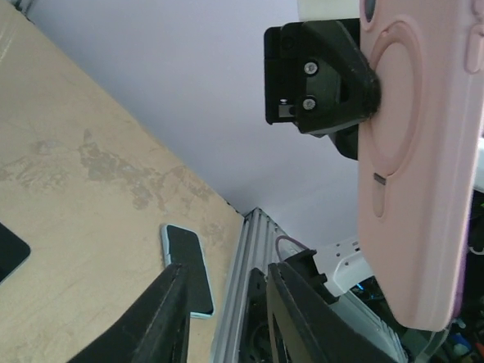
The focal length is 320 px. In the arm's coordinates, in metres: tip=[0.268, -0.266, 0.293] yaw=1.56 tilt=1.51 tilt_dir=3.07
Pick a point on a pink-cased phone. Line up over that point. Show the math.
Pink-cased phone: at (422, 16)
Where the gripper would land: below the picture
Error right in the picture ≈ 0.000 m
Error up in the picture ≈ 0.038 m
Picture right, in the arm's axes = (cos(yaw), sin(yaw)) = (cos(1.56), sin(1.56)) = (0.011, 1.000)
Picture up, in the arm's axes = (-sin(yaw), cos(yaw)) = (-1.000, 0.011)
Move = error right · picture right + error up · picture up = 0.000 · (0.011, 1.000) + 0.038 · (-1.000, 0.011) = (-0.038, 0.000) m
Goal = tip + move = (0.268, -0.266) + (-0.038, 0.000) = (0.230, -0.266) m
Distance to move = √((-0.038)² + 0.000²) = 0.038 m
Lined up to begin with (within 0.02 m)? 0.038 ≥ 0.02, so no
